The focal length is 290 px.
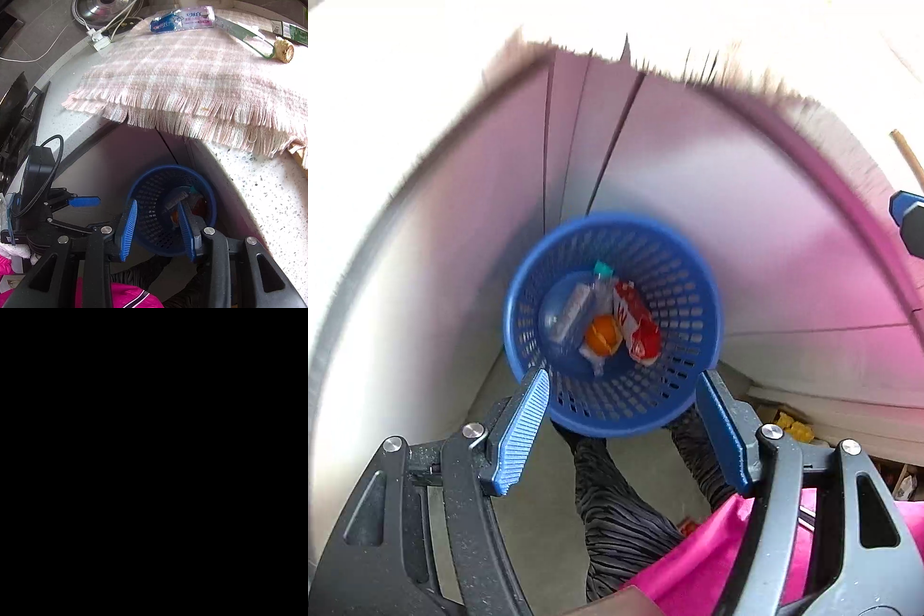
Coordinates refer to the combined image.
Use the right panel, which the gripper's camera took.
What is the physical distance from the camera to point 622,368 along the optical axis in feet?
1.552

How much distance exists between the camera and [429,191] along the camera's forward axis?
115 mm

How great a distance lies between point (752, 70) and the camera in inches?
3.66

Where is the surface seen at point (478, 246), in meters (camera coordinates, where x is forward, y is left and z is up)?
(0.221, 0.115, 0.051)

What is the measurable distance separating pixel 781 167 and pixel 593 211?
0.282 meters

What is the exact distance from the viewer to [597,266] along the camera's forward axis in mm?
463

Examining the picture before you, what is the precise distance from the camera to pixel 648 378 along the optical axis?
41.6 cm

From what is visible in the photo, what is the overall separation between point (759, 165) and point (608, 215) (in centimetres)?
16.5

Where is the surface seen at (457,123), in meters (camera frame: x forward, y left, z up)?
(0.082, 0.060, 0.069)

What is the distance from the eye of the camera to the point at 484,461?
0.065m

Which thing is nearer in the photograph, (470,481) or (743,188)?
(470,481)

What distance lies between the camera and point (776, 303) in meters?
0.361

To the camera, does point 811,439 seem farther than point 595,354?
Yes

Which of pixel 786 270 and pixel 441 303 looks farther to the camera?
pixel 786 270

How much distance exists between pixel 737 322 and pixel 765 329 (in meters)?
0.060

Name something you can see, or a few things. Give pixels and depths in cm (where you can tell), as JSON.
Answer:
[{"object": "red wrapper", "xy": [638, 326], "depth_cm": 44.4}, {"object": "clear plastic bottle", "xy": [571, 308]}, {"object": "blue mesh basket", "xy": [680, 303]}]

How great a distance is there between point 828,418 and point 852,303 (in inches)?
26.14

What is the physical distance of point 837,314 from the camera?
291mm
